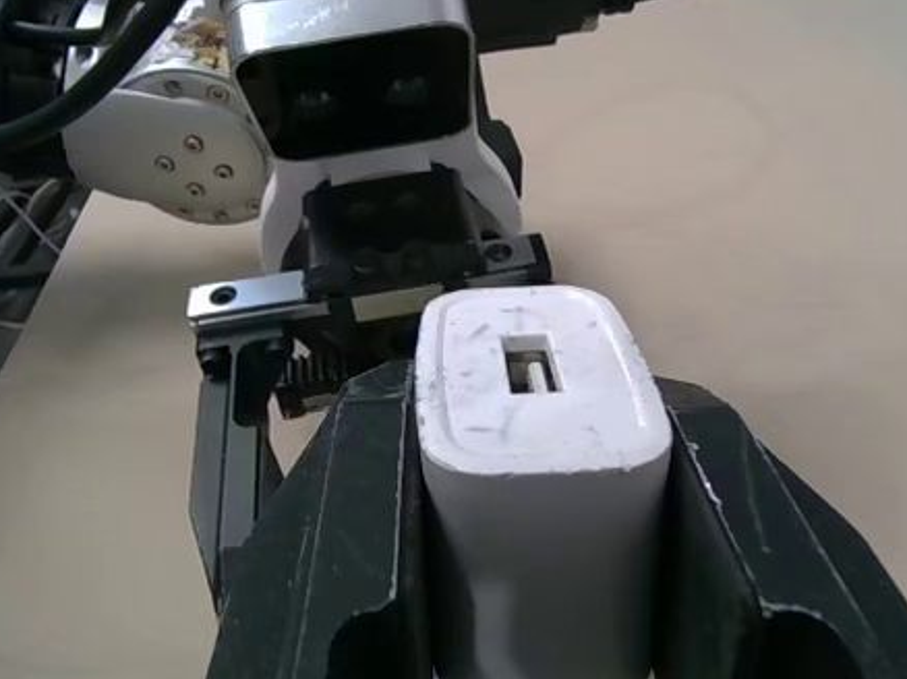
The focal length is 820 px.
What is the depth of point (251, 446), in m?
0.149
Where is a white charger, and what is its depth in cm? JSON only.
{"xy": [543, 429], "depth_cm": 7.0}
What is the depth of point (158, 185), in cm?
25.9
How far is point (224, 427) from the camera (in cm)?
15.3
